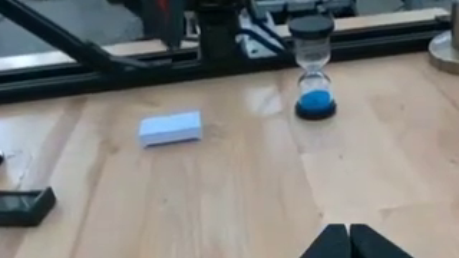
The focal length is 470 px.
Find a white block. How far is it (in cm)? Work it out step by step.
Pixel: (175, 126)
Edges: (140, 133), (199, 125)
Apparent span = √((199 - 140)² + (133 - 125)²) = 60 px
Real span ≈ 6.0 cm
Distance from the camera = focal length × real span / apparent span = 470 × 6.0 / 60 = 47.0 cm
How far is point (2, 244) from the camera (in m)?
0.362
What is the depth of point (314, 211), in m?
0.374
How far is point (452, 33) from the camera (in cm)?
58.5
